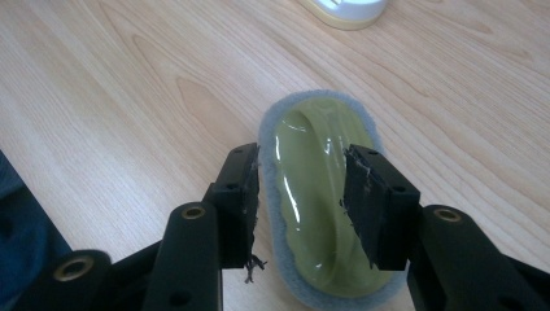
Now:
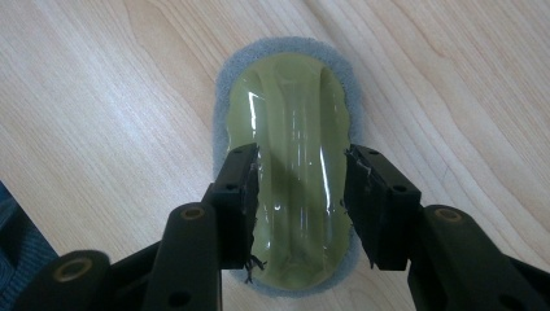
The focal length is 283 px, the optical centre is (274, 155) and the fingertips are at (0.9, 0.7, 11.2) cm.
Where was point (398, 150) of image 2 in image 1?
[415, 170]
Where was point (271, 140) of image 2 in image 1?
[309, 165]
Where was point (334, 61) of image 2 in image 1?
[349, 102]
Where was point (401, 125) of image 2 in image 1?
[411, 149]
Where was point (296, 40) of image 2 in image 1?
[317, 92]
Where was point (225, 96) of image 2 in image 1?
[269, 137]
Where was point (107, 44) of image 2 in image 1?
[163, 115]
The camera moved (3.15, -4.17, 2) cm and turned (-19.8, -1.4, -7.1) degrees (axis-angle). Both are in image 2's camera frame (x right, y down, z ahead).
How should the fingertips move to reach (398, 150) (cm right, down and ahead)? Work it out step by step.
In image 1: (415, 170)
Lens distortion: small
Corrected for the turn = (415, 170) rotated by (19.8, 1.4, 7.1) degrees = (432, 89)
Disparity in y = 89 - 150 = -61 px
Pixels from centre = 89 - 155 = -66 px
Depth = (focal length × move down - pixels from centre × move ahead) / disparity = (283 × (-4.17) - (-66) × 2) / (-61) = (-1180.11 - (-132)) / (-61) = -1048.11 / (-61) = 17.2 cm
Right of the camera = (x - centre x) × depth / focal length = (398 - 274) × 17.2 / 283 = 7.5 cm
Down from the camera = (y - centre y) × depth / focal length = (150 - 155) × 17.2 / 283 = -0.3 cm
Offset = (right, down, depth) - fingertips = (7.5, -0.3, 17.2) - (0.9, 0.7, 11.2) = (6.6, -1.0, 6.0) cm
Between the fingers? no
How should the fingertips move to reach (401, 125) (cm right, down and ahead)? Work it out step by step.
In image 1: (411, 149)
Lens distortion: small
Corrected for the turn = (411, 149) rotated by (19.8, 1.4, 7.1) degrees = (434, 65)
Disparity in y = 65 - 125 = -60 px
Pixels from centre = 65 - 155 = -90 px
Depth = (focal length × move down - pixels from centre × move ahead) / disparity = (283 × (-4.17) - (-90) × 2) / (-60) = (-1180.11 - (-180)) / (-60) = -1000.11 / (-60) = 16.7 cm
Right of the camera = (x - centre x) × depth / focal length = (401 - 274) × 16.7 / 283 = 7.5 cm
Down from the camera = (y - centre y) × depth / focal length = (125 - 155) × 16.7 / 283 = -1.8 cm
Offset = (right, down, depth) - fingertips = (7.5, -1.8, 16.7) - (0.9, 0.7, 11.2) = (6.6, -2.5, 5.5) cm
Between the fingers? no
